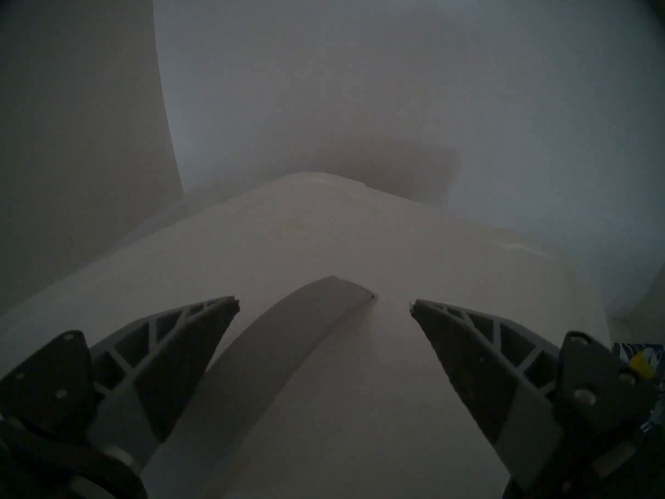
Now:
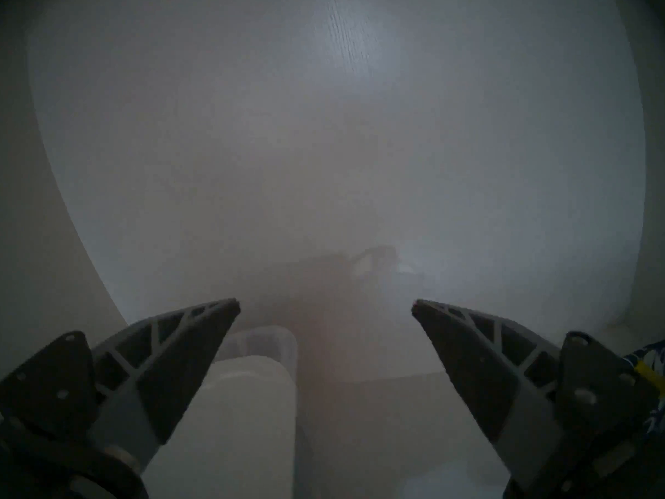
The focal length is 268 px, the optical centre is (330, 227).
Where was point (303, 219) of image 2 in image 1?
[440, 99]
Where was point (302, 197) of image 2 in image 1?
[452, 75]
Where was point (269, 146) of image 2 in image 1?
[444, 9]
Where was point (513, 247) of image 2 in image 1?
[595, 207]
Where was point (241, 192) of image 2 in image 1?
[389, 45]
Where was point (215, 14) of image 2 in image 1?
out of view
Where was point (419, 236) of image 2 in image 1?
[535, 162]
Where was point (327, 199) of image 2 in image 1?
[475, 88]
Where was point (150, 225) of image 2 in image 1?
[261, 48]
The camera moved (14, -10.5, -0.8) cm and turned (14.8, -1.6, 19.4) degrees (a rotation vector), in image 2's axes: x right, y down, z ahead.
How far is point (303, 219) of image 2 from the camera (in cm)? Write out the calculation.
Same point in image 1: (440, 99)
Lens distortion: small
Without the rotation = (440, 99) rotated by (-14.8, 1.6, -19.4) degrees = (404, 147)
Parallax in x = 404 − 303 = 101 px
Pixels from centre = 404 − 330 = 74 px
Depth = (focal length × move right − pixels from centre × move ahead) ÷ parallax = (268 × 14 − 74 × (-0.8)) ÷ 101 = (3752 − (-59.2)) ÷ 101 = 3811.2 ÷ 101 = 37.7 cm
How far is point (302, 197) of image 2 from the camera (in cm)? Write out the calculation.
Same point in image 1: (452, 75)
Lens distortion: too large to triangulate
Depth by eye ≈ 35.6 cm
